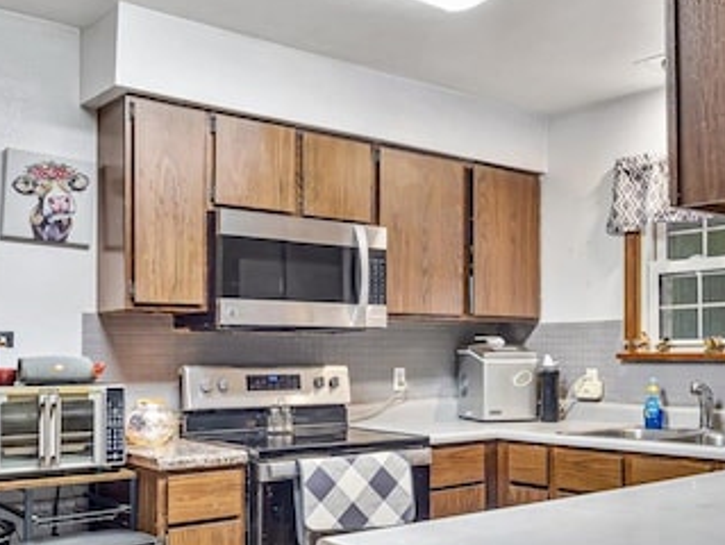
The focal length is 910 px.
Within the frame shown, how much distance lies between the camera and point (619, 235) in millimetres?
4158

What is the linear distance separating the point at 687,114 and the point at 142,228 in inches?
82.8

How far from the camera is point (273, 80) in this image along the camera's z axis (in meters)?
3.65

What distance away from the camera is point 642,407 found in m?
3.93

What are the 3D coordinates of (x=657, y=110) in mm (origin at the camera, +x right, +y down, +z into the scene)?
(1333, -733, 4045)

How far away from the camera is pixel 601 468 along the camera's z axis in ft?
10.8

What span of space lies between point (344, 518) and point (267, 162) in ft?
4.62

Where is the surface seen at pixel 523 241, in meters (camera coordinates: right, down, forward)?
(0.80, -0.15, 4.44)

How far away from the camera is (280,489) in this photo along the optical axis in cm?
309

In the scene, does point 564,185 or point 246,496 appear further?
point 564,185

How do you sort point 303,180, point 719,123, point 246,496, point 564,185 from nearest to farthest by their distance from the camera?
point 719,123 < point 246,496 < point 303,180 < point 564,185

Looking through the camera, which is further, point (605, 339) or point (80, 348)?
point (605, 339)

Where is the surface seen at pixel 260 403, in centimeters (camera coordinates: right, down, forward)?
(-41, 54, 376)

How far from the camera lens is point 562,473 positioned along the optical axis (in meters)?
3.44

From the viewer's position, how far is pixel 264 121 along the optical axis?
3656 mm

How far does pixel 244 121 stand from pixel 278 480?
1.39 m

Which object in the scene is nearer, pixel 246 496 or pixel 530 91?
pixel 246 496

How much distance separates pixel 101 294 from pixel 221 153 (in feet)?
2.26

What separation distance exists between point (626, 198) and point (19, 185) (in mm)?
2465

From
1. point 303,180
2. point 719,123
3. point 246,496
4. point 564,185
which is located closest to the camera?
point 719,123

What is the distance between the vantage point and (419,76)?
3991 mm

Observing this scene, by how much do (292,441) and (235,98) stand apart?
4.25 feet

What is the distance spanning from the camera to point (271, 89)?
364cm
